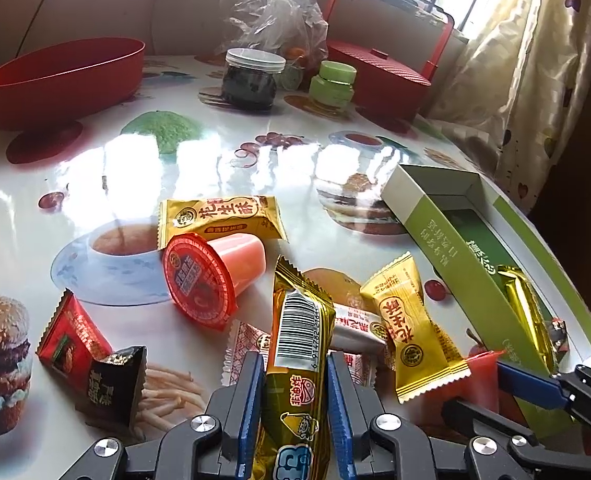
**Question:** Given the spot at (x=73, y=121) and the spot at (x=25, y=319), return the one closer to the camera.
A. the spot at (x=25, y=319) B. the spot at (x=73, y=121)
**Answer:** A.

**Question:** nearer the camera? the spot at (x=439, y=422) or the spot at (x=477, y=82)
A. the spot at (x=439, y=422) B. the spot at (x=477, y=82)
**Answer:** A.

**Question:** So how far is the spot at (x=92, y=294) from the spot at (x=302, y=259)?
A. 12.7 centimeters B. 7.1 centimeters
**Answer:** A.

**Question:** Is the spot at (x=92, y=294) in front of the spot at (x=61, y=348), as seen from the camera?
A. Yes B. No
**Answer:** B.

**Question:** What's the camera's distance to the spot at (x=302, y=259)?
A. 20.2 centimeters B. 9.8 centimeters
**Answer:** A.

